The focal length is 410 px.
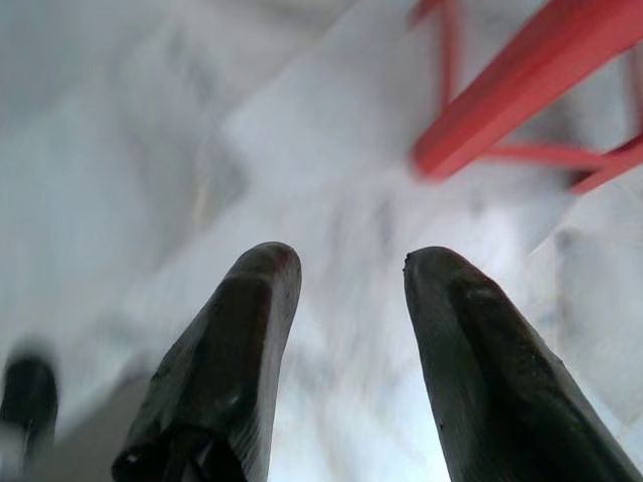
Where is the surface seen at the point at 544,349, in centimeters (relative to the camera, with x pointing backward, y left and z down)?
(-6.2, -3.4, 1.6)

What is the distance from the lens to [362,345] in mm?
660

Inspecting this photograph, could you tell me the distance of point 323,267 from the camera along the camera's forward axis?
670 millimetres

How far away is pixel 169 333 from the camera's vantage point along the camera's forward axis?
25.13 inches

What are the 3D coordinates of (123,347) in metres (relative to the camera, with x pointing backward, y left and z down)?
(-0.630, 0.304, 0.163)

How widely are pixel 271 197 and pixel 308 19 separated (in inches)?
15.57

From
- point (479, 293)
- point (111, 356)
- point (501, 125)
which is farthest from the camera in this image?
point (111, 356)

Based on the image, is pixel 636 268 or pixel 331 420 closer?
pixel 331 420

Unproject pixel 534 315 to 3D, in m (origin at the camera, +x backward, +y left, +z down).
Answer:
(-0.694, -0.361, 0.127)

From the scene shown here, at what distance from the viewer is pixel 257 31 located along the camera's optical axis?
775 millimetres

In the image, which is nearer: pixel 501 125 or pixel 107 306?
pixel 501 125

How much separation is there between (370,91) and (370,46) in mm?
112

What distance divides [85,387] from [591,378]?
0.817m

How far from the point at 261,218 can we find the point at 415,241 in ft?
0.849

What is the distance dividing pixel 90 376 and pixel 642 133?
0.910 metres

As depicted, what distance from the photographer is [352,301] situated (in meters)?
0.667

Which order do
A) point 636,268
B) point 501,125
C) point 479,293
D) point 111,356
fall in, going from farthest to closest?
point 636,268, point 111,356, point 501,125, point 479,293

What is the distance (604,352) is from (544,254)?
19.2 cm

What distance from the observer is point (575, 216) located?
73.7cm

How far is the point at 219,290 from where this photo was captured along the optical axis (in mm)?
75

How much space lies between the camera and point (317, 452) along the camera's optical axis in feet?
2.083

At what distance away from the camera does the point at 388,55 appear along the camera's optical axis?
81.5cm
